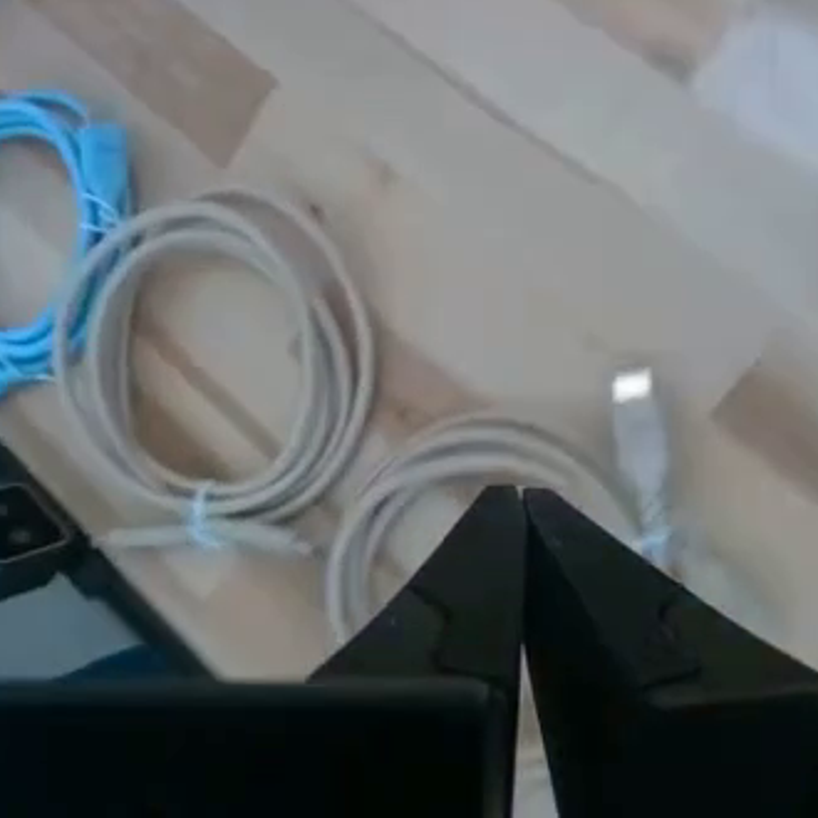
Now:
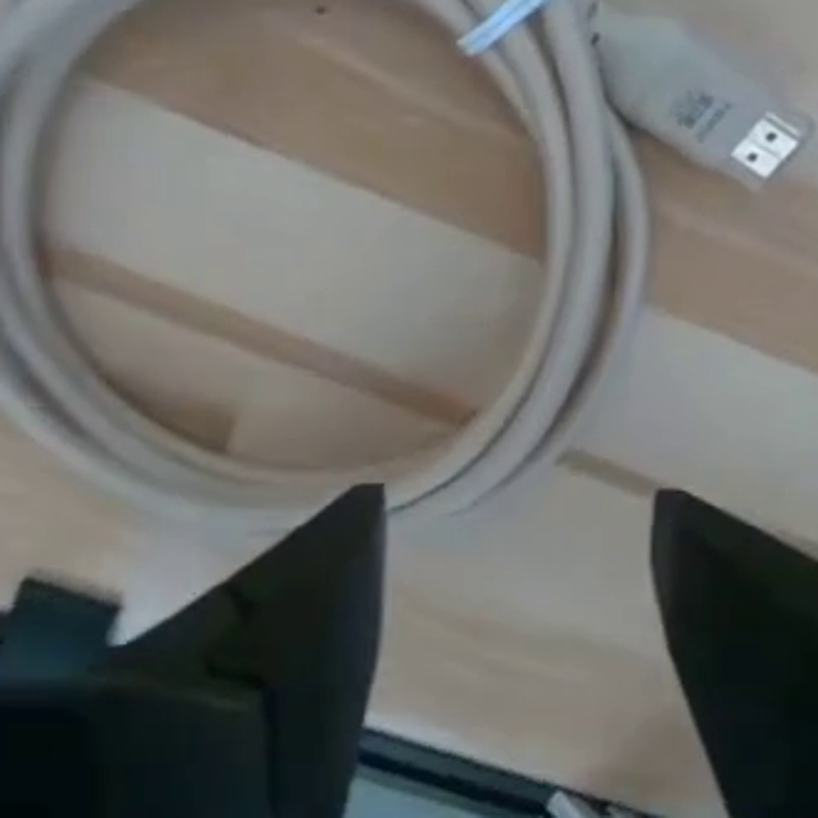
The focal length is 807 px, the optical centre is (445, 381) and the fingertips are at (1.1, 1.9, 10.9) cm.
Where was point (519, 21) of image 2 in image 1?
[639, 549]
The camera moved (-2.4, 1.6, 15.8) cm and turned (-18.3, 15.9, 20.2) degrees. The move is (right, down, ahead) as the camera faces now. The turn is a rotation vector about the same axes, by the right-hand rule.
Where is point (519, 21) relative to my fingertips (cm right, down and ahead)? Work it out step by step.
Same point in image 1: (639, 549)
Lens distortion: small
With the camera's turn undone = (639, 549) rotated by (18.3, -15.9, -20.2) degrees = (413, 255)
Parallax in y = 255 - 21 = 234 px
Pixels from centre = 255 - 381 = -126 px
Depth = (focal length * move down - pixels from centre * move ahead) / parallax = (807 * 1.6 - (-126) * 15.8) / 234 = (1291.2 - (-1990.8)) / 234 = 3282 / 234 = 14.0 cm
Right of the camera = (x - centre x) * depth / focal length = (519 - 445) * 14.0 / 807 = 1.3 cm
Down from the camera = (y - centre y) * depth / focal length = (21 - 381) * 14.0 / 807 = -6.2 cm
Offset = (right, down, depth) - fingertips = (1.3, -6.2, 14.0) - (1.1, 1.9, 10.9) = (0.2, -8.1, 3.1) cm
Between the fingers? no
